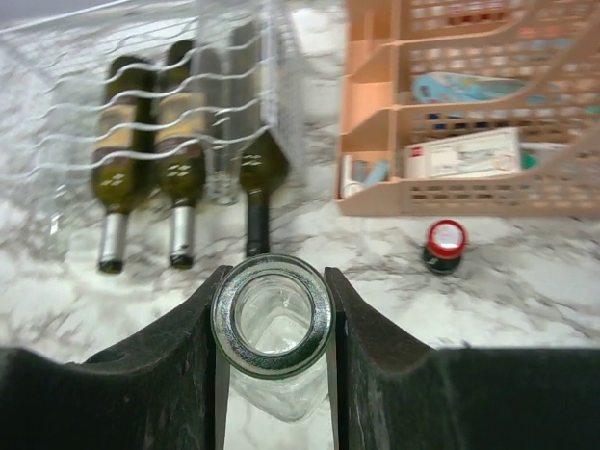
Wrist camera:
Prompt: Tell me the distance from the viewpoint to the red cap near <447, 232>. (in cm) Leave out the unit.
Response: 37

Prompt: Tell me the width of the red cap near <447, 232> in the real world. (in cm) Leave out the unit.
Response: 3

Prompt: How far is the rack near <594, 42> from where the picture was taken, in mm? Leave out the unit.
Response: 313

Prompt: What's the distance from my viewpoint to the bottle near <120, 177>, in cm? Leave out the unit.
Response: 50

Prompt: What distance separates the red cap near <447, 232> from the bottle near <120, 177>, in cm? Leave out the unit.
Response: 37

